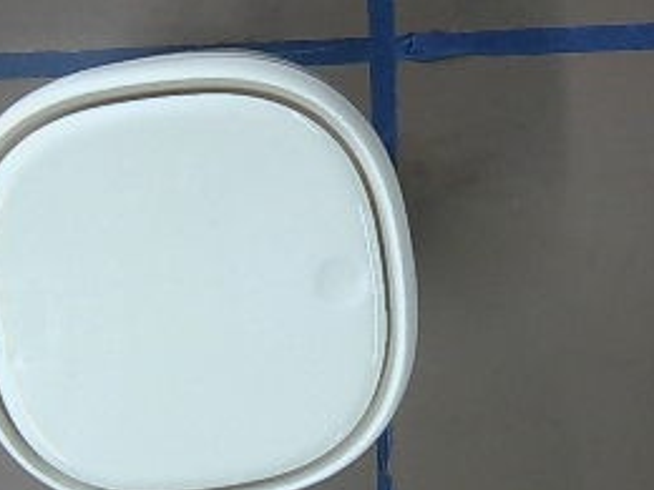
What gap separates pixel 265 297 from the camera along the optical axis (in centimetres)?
33.2

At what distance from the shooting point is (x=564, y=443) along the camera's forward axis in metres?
0.483

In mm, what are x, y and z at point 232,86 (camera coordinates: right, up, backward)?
(-26, 44, -319)

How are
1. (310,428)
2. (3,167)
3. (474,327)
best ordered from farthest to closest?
(474,327)
(310,428)
(3,167)

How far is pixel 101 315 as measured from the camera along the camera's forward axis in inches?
12.98

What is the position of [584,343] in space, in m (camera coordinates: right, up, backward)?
(0.105, -0.040, -0.474)

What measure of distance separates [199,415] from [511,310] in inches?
6.87

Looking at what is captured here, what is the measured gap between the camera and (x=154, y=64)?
31.8 cm

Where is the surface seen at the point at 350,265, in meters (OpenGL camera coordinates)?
(0.007, -0.006, -0.330)

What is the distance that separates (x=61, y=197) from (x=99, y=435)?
70 mm

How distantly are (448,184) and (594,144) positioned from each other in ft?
0.193

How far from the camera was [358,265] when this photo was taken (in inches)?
13.00

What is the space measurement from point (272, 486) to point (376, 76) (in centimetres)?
17.6

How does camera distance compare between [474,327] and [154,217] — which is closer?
[154,217]

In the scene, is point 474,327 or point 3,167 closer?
point 3,167

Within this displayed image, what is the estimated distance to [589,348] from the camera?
0.474 metres

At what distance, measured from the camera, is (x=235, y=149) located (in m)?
0.322

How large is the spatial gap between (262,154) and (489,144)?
0.511 ft

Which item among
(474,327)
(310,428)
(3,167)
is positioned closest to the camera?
(3,167)

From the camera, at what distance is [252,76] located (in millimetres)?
318

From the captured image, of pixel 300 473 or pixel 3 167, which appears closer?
pixel 3 167

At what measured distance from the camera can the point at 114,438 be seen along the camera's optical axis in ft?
1.102
